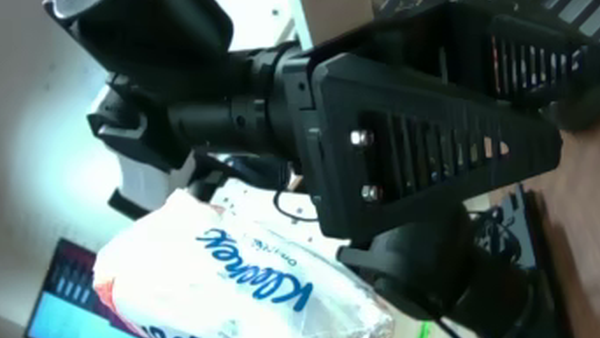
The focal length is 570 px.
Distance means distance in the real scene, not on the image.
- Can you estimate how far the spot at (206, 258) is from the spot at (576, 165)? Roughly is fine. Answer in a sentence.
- The distance of the spot at (576, 165) from the spot at (206, 258) is about 48 cm.
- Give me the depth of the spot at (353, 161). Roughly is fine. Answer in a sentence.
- The range from the camera to the spot at (353, 161) is 20 cm.
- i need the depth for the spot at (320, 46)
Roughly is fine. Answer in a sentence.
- The range from the camera to the spot at (320, 46) is 23 cm.
